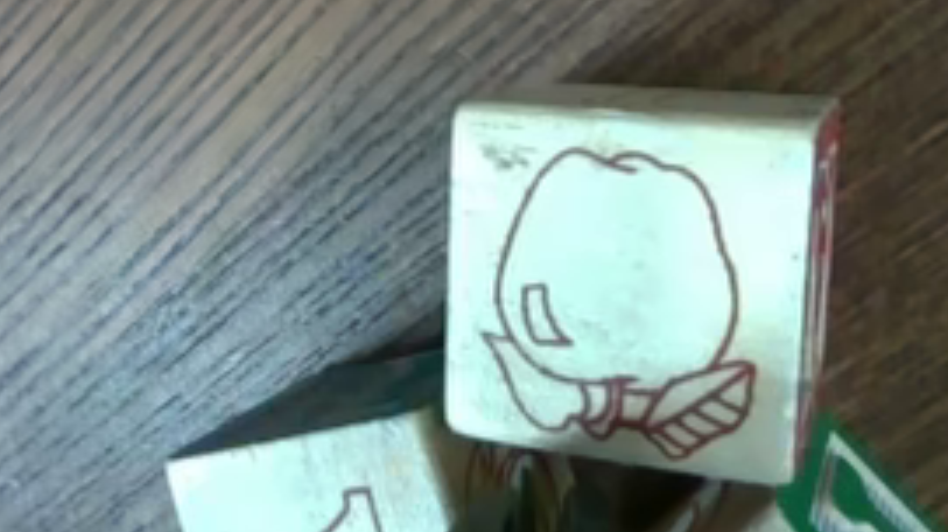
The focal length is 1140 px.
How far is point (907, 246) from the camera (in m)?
0.114
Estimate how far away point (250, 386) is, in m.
0.140
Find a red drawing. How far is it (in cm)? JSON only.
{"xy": [617, 281], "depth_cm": 9.2}
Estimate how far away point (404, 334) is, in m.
0.133
